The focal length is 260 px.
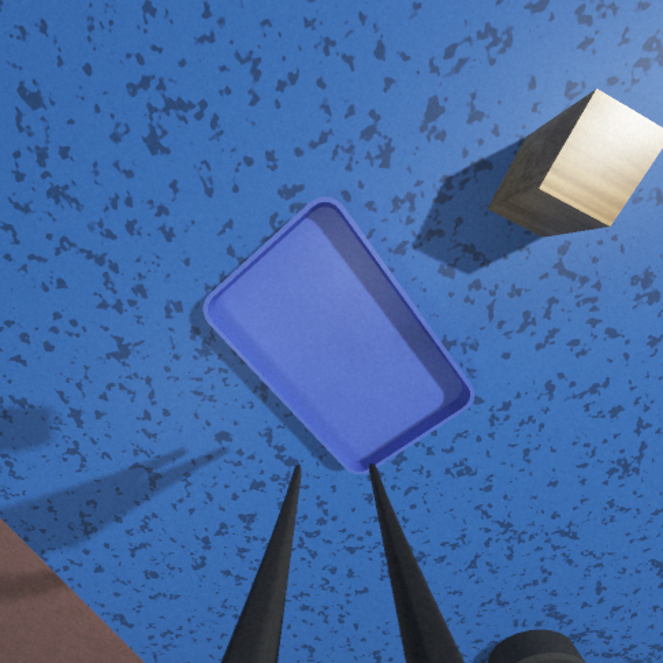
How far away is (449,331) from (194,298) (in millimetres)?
177

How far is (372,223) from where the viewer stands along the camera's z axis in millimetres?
172

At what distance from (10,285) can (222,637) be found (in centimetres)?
37.1

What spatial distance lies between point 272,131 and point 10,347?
235 mm

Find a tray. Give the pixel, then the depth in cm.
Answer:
(338, 339), 18.4 cm

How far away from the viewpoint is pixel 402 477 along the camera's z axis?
0.699ft

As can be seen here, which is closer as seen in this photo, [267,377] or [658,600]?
[267,377]

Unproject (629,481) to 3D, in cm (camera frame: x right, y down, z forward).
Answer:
(24.6, 12.6, 21.8)

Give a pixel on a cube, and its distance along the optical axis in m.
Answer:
(578, 167), 0.130 m

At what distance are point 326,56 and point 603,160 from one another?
14.8cm

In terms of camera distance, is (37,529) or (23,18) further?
(37,529)

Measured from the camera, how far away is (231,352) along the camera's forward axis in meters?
0.19

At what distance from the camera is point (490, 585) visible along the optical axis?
0.24 m

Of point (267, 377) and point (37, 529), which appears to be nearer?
point (267, 377)

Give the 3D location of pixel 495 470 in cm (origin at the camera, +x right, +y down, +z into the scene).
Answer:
(13.4, 11.6, 21.3)

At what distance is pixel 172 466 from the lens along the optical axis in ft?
0.68

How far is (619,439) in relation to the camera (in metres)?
0.21

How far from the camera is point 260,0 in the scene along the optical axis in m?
0.15

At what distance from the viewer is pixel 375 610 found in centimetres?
24.6
